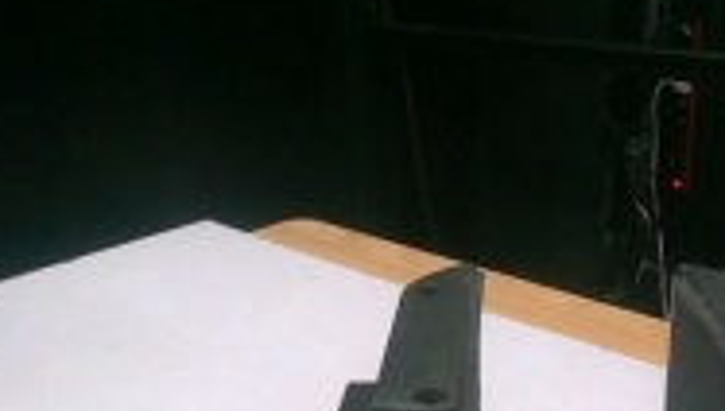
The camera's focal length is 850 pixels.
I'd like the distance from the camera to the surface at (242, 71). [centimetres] About 154.6cm.
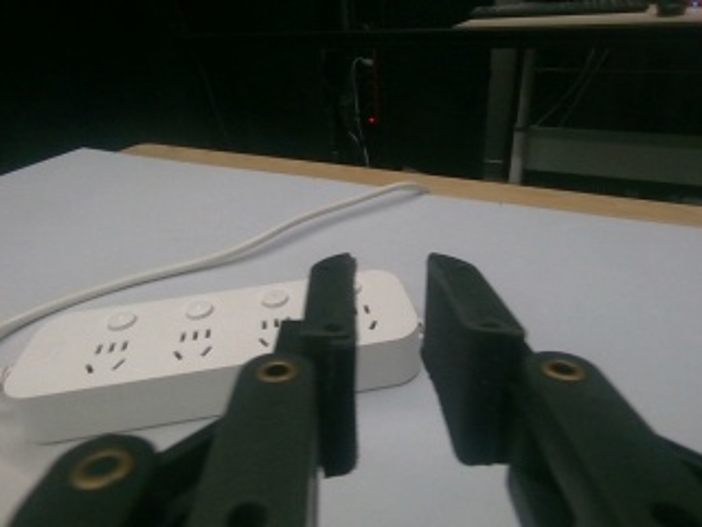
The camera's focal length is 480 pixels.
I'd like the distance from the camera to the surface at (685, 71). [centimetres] About 161.3cm.
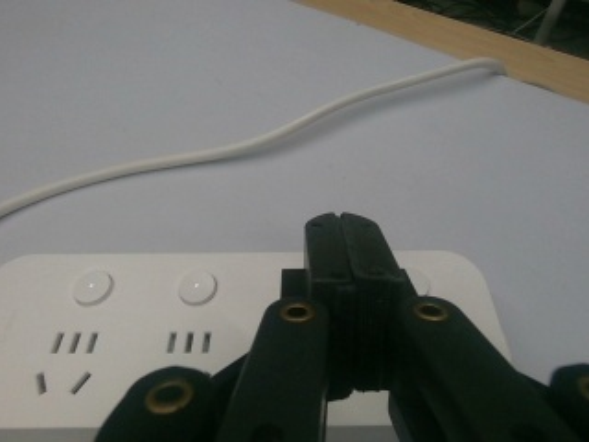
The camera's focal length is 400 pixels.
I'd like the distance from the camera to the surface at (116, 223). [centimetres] About 21.9cm.
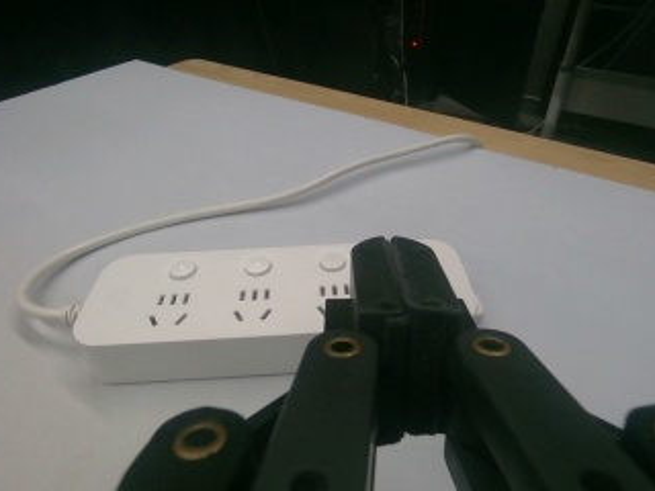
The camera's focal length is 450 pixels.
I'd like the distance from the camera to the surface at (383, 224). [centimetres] About 33.7cm.
